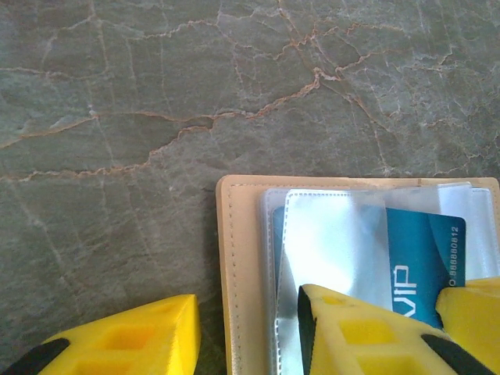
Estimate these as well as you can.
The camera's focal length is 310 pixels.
Prompt: To come at the blue VIP credit card located at <426, 241> from its side facing away from the gripper, should you approach it from its right or left, in the camera's view?
Response: right

Prompt: Which of the gripper's sides, left or right, faces away from the blue VIP credit card located at <426, 241> from the wrist camera's view?
Response: left

